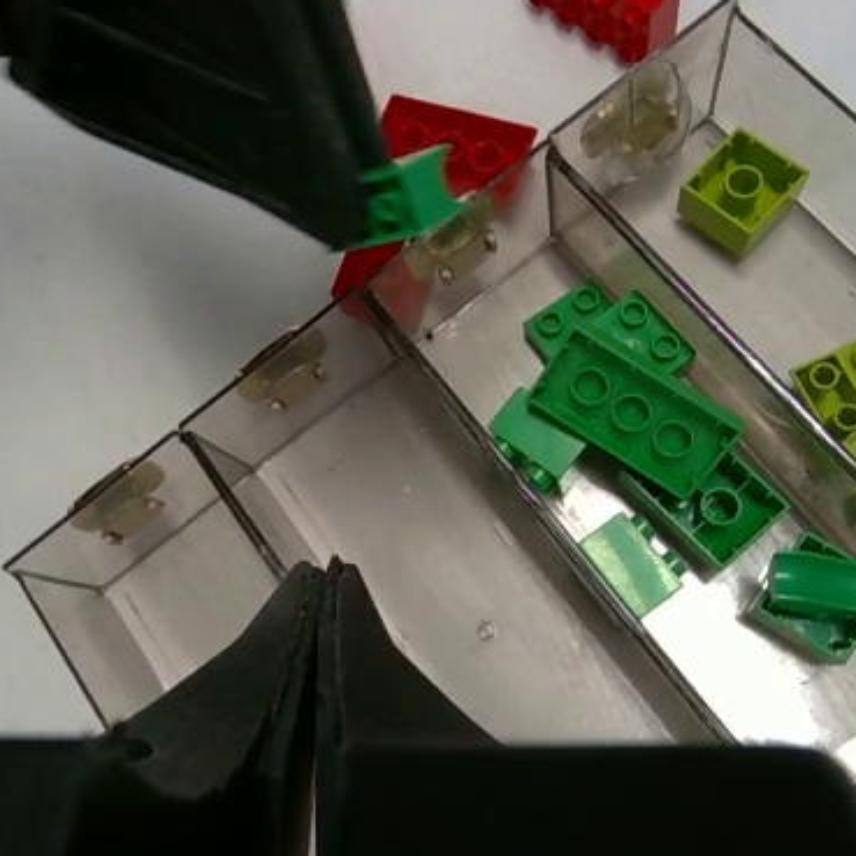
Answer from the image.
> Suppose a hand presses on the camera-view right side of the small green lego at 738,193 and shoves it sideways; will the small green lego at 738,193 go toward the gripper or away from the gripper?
toward the gripper
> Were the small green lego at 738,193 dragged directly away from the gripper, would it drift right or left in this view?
right
